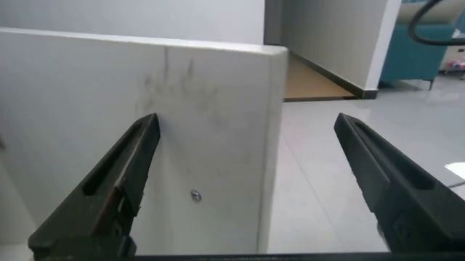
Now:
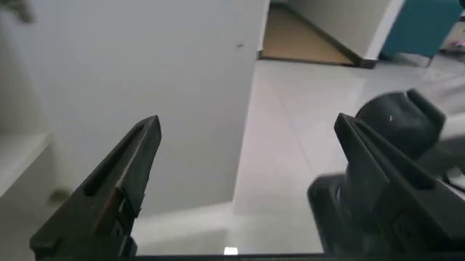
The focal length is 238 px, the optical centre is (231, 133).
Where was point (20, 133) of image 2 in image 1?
[12, 239]
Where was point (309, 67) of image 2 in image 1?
[311, 104]
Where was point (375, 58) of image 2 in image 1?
[376, 88]
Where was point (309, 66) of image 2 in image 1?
[311, 103]
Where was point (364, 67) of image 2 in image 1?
[366, 97]
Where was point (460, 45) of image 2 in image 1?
[458, 64]
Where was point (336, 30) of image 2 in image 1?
[332, 64]
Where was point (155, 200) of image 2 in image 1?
out of view
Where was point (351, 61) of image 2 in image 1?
[352, 94]
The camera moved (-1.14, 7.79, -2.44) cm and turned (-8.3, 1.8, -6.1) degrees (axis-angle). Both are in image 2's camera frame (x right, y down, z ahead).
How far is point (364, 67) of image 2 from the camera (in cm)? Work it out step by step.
Same point in image 1: (366, 97)
Lens distortion: small
Without the rotation = (366, 97) rotated by (8.3, -1.8, 6.1) degrees = (365, 76)
Parallax in y = 76 − 67 = 9 px, too small to triangulate
Depth ≈ 161.5 cm
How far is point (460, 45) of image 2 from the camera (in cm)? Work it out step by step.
Same point in image 1: (458, 64)
Lens distortion: small
Without the rotation = (458, 64) rotated by (8.3, -1.8, 6.1) degrees = (462, 53)
Parallax in y = 53 − 45 = 8 px, too small to triangulate
Depth ≈ 195.9 cm
